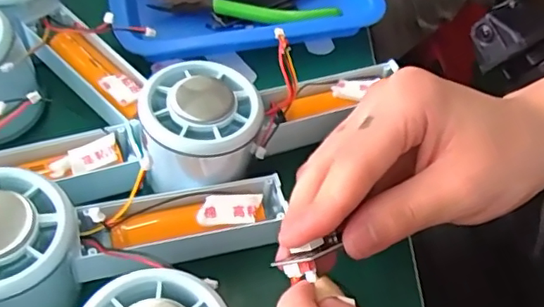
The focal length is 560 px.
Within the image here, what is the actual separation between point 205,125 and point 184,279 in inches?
2.84

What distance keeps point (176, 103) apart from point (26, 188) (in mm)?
72

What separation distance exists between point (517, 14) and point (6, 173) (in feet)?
3.277

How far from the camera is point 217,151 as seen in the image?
25.0cm

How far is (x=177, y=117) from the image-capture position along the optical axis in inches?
10.06

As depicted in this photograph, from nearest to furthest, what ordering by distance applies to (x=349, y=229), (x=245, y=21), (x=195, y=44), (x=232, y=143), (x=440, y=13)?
(x=349, y=229) < (x=232, y=143) < (x=195, y=44) < (x=245, y=21) < (x=440, y=13)

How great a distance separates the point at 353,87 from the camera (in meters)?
0.313

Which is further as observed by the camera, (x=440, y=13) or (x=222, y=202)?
(x=440, y=13)

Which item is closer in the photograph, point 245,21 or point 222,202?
point 222,202

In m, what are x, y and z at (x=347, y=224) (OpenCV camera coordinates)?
(0.030, 0.029, 0.224)

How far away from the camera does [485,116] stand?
23.5cm

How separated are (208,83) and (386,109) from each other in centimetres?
8.8

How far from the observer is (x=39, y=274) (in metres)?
0.215

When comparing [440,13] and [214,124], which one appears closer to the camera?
[214,124]

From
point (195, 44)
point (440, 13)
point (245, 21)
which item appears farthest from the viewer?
point (440, 13)

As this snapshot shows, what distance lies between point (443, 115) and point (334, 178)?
52mm

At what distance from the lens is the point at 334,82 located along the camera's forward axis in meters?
0.314

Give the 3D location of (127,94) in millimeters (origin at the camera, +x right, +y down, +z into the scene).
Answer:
(-77, -32, 301)

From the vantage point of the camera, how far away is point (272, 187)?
0.279 metres

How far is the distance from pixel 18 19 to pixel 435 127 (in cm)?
23.4

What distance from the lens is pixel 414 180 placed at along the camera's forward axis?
0.231 metres

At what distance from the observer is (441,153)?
0.231 metres

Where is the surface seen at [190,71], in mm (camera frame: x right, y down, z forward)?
(-40, -41, 278)
